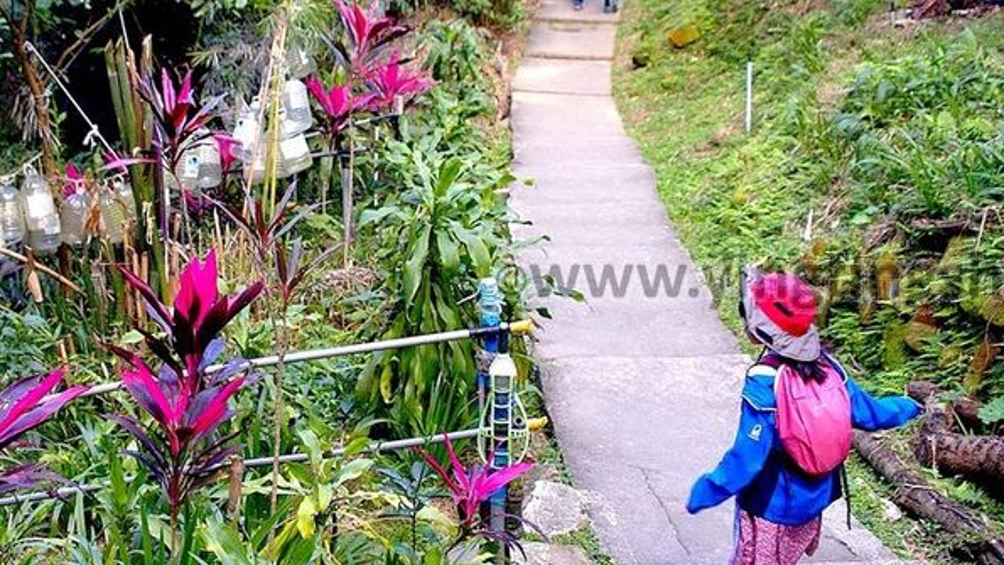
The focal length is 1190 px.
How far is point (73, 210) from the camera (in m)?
5.32
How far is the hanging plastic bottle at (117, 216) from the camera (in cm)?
534.0
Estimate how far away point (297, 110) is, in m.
5.88
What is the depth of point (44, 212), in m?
5.22
